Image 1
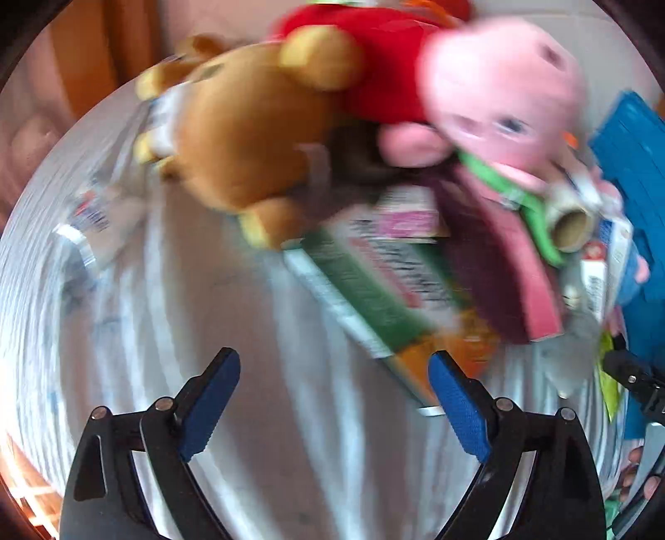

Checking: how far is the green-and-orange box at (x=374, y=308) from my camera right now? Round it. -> 0.15 meters
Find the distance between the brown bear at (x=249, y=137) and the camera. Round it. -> 0.11 meters
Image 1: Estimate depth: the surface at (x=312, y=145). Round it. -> 0.14 meters
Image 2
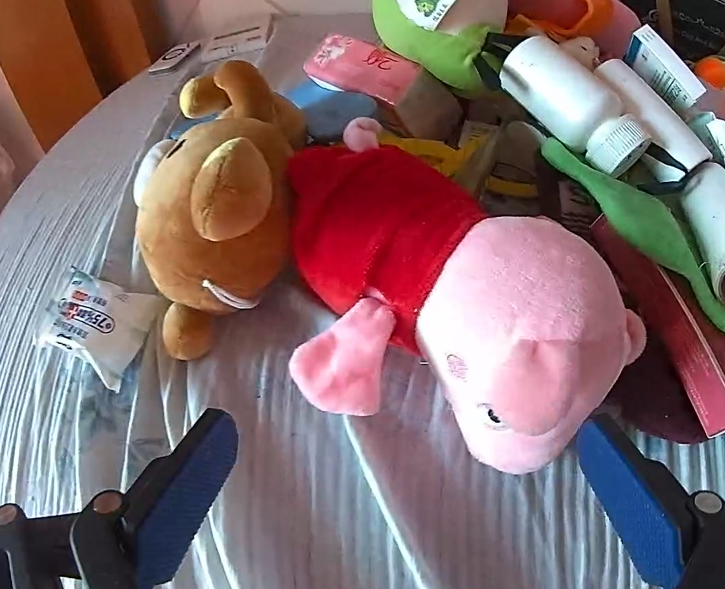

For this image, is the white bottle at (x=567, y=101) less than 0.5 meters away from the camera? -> yep
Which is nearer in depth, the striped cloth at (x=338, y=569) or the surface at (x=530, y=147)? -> the striped cloth at (x=338, y=569)
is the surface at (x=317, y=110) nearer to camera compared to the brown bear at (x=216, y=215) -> nope
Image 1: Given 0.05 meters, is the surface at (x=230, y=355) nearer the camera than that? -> nope
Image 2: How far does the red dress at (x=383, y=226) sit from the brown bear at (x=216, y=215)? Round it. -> 0.07 meters
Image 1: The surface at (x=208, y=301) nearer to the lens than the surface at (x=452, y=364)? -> nope
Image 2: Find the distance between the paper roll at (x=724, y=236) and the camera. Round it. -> 0.16 meters
